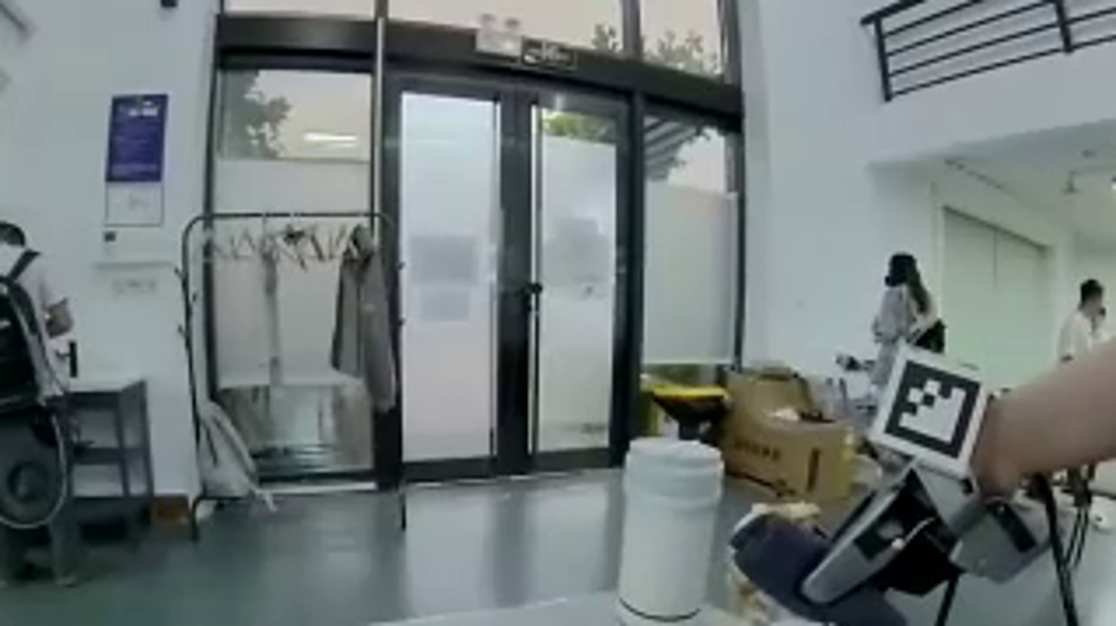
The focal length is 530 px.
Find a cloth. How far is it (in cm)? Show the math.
Position in the image: (365, 358)
Endpoints: (365, 229), (365, 386)
Span in the image = 386 - 229 = 157 px
True span ≈ 73.8 cm
Depth = focal length × true span / span in the image = 530 × 73.8 / 157 = 249.1 cm
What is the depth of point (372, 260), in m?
2.35
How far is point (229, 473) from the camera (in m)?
2.35
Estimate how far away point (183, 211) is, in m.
2.27
